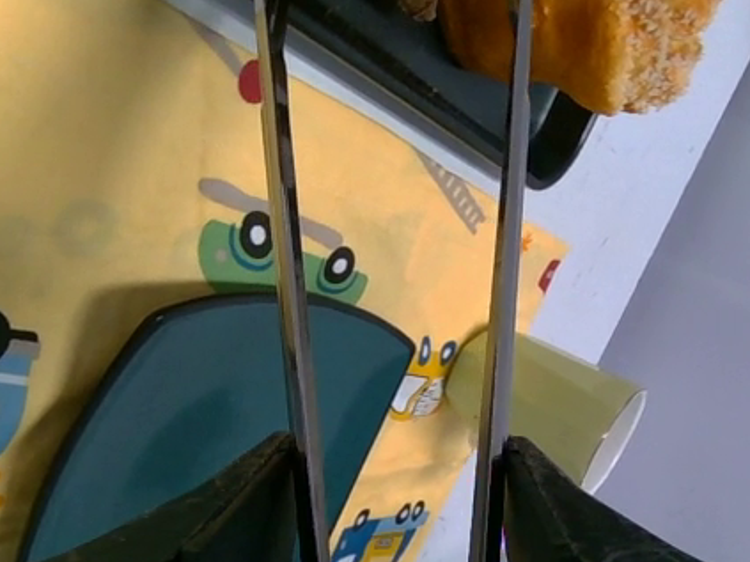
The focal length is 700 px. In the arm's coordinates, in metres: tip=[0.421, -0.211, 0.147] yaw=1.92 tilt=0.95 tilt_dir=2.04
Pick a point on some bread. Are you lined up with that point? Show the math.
Bread: at (625, 9)
Going straight down, the gripper lands at: (58, 249)
Error right in the image ≈ 0.187 m
Error up in the image ≈ 0.034 m
Image right, in the arm's axes = (cos(yaw), sin(yaw)) = (cos(1.92), sin(1.92)) = (-0.342, 0.940)
Image up, in the arm's axes = (-sin(yaw), cos(yaw)) = (-0.940, -0.342)
Move = error right · image right + error up · image up = 0.187 · (-0.342, 0.940) + 0.034 · (-0.940, -0.342) = (-0.096, 0.164) m
Target = tip + move = (0.421, -0.211) + (-0.096, 0.164) = (0.325, -0.047) m
Length of the move = √((-0.096)² + 0.164²) = 0.190 m
Lined up (within 0.02 m)? 0.190 ≥ 0.02, so no
